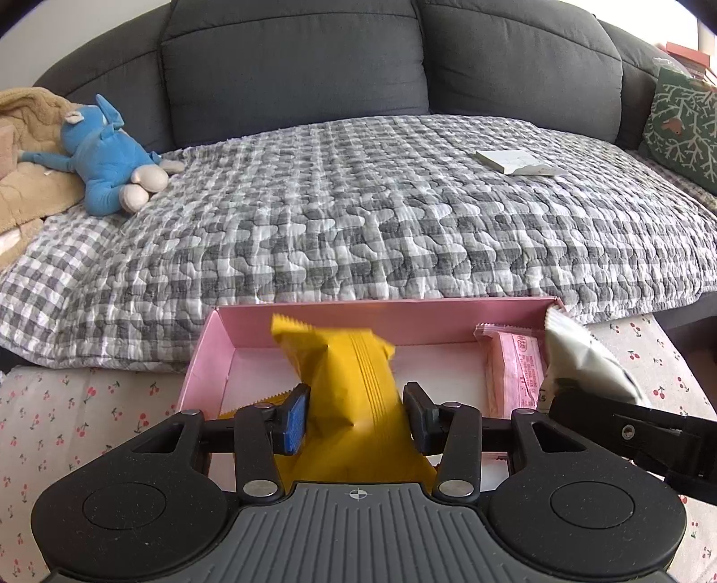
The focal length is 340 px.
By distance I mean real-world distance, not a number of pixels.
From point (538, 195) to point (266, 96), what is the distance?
1.770 feet

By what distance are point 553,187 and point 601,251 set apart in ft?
0.300

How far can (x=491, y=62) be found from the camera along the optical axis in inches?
21.11

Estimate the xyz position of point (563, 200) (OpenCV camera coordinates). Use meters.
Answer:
(0.207, -0.112, 0.283)

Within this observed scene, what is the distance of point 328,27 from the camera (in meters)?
0.503

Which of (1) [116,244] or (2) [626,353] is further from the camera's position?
(1) [116,244]

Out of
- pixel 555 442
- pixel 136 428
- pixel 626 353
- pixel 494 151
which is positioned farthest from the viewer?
pixel 494 151

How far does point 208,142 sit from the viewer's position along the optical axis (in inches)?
22.65

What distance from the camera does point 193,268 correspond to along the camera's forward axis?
0.263m

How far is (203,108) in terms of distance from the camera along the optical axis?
53.8cm

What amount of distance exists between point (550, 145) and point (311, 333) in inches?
22.73

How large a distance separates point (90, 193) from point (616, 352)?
0.734m

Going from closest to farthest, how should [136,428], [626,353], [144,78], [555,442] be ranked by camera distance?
[555,442], [136,428], [626,353], [144,78]

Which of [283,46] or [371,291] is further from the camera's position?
[283,46]

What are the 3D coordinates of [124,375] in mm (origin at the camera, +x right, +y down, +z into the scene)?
(-213, 59, 245)

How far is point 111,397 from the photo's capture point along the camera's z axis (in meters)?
0.230

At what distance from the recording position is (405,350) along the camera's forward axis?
24.4 centimetres

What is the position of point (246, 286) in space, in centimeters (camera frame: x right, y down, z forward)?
(-8.9, -1.9, 25.4)

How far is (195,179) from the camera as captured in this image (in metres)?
0.434

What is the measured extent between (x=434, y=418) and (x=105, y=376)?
299mm

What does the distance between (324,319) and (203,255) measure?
13.2 cm

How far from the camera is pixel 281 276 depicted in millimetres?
255

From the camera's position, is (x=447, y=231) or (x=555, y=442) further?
(x=447, y=231)
